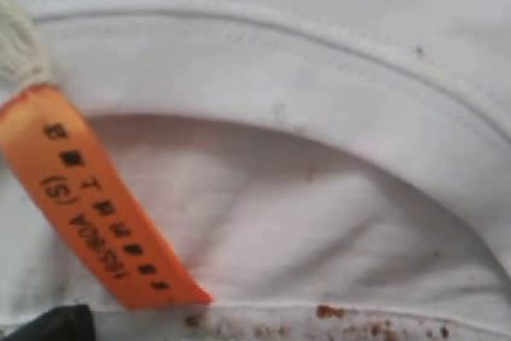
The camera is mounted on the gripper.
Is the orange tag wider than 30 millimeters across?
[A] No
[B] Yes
[A] No
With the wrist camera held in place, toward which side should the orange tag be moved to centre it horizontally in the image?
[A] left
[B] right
[B] right
